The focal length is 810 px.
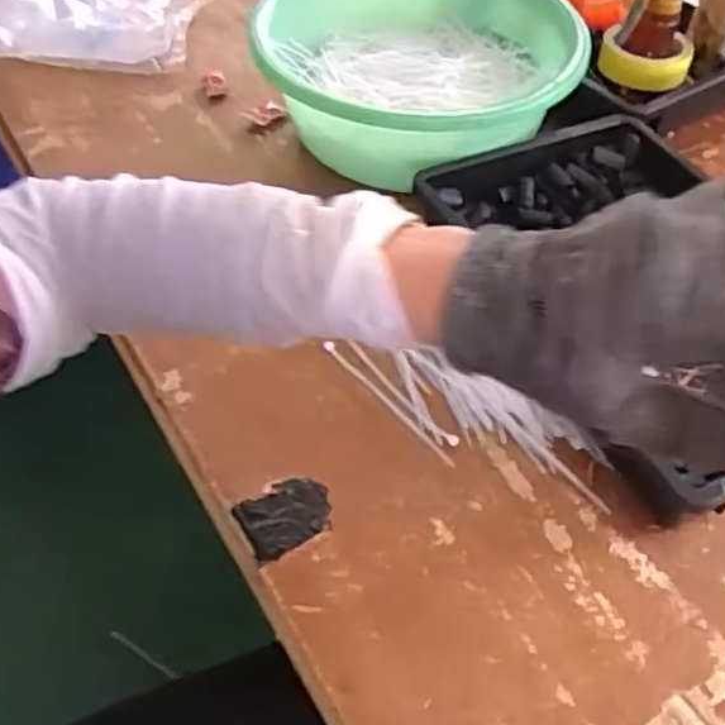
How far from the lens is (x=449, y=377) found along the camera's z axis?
24.46 inches

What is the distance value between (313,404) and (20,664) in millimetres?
794

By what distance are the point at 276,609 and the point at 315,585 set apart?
2.8cm

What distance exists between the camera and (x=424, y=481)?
568 mm

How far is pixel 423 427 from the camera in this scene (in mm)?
600

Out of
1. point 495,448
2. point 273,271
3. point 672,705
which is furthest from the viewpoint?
point 495,448

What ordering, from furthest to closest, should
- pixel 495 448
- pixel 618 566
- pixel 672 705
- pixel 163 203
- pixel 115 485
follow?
pixel 115 485
pixel 495 448
pixel 618 566
pixel 672 705
pixel 163 203

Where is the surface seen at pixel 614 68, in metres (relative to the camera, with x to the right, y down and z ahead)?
(0.270, -0.314, 0.850)

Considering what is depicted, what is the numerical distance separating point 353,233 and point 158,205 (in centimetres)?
10.6

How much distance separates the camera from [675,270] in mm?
258

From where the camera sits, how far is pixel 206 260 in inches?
13.78

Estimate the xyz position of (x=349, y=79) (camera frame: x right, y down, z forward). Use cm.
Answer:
(-1.2, -27.7, 78.5)

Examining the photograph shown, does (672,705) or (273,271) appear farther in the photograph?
(672,705)

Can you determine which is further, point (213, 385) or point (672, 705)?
point (213, 385)

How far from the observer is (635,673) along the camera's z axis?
0.486m

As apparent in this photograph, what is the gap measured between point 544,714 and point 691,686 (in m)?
0.091

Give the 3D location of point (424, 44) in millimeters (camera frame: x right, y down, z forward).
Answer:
(64, -330, 832)

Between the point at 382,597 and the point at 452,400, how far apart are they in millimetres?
163

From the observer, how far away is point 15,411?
1145 mm

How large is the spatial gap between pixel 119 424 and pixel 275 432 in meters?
0.619

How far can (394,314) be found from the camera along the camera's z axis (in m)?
0.311

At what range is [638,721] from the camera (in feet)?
1.538
